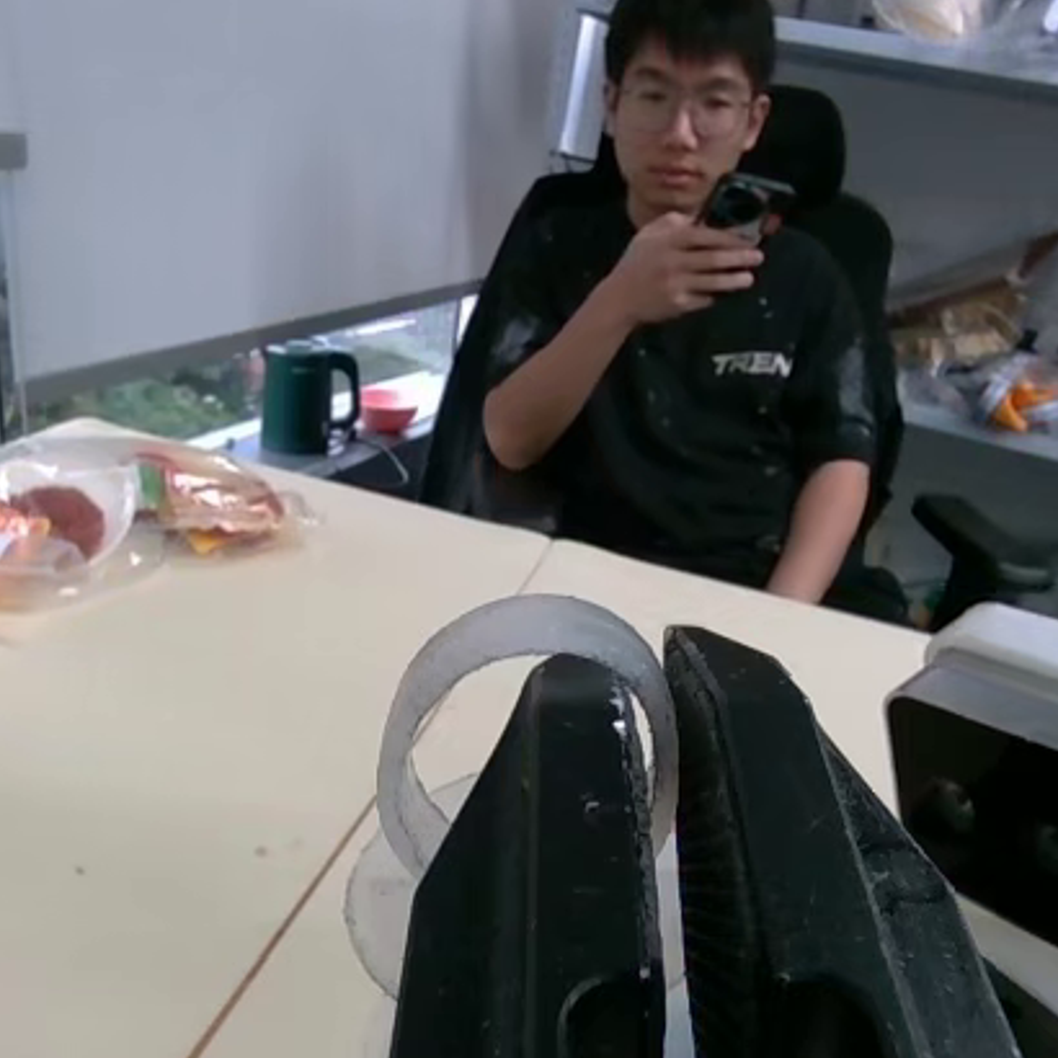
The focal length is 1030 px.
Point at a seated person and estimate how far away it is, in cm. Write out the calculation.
Location: (685, 354)
Endpoints: (513, 216), (855, 307)
Apparent size = √((855 - 513)² + (307 - 216)²) = 354 px
Real size ≈ 38.3 cm
Depth = focal length · real size / apparent size = 1030 · 38.3 / 354 = 111.4 cm
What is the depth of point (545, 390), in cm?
101.7
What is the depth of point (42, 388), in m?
0.98
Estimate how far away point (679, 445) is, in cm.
109.2
